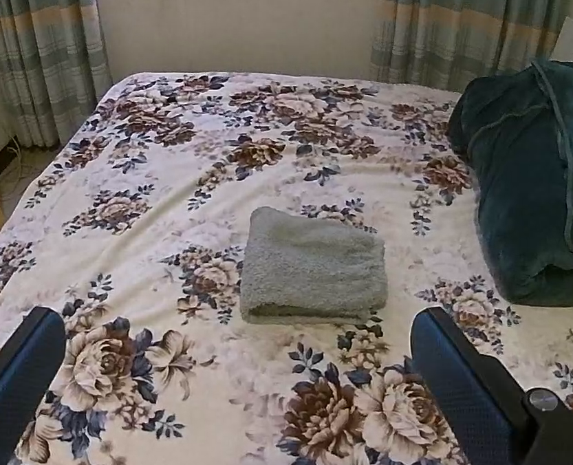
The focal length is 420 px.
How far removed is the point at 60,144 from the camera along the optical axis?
197.0cm

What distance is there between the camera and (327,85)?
1.49 m

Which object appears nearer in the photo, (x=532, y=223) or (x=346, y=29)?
(x=532, y=223)

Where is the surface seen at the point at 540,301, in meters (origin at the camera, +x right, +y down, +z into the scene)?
(0.576, 0.169, 0.819)

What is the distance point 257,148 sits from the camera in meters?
1.18

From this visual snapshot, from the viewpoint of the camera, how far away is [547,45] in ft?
5.03

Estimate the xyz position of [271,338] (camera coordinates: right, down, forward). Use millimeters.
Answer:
(-25, 196, 759)

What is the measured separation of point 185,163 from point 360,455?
0.85 m

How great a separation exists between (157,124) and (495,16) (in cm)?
148.0

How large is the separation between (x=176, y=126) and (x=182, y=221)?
0.44 meters

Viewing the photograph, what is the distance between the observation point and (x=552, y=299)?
812 mm

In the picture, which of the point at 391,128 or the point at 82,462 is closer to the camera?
the point at 82,462

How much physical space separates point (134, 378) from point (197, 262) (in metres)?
0.29

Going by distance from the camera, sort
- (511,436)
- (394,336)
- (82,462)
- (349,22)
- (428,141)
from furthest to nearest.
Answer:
(349,22) > (428,141) > (394,336) > (82,462) > (511,436)

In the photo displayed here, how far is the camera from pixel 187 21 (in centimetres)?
168.4

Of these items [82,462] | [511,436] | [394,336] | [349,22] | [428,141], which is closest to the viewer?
[511,436]

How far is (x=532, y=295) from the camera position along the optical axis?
820mm

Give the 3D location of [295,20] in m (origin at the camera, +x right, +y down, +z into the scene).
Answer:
(0.057, -0.913, 1.661)

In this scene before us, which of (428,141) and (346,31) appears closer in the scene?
(428,141)

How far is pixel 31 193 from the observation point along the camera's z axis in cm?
101.3

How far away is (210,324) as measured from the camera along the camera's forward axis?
770 millimetres

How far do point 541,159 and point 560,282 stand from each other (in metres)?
0.30

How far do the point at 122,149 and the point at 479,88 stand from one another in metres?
1.11
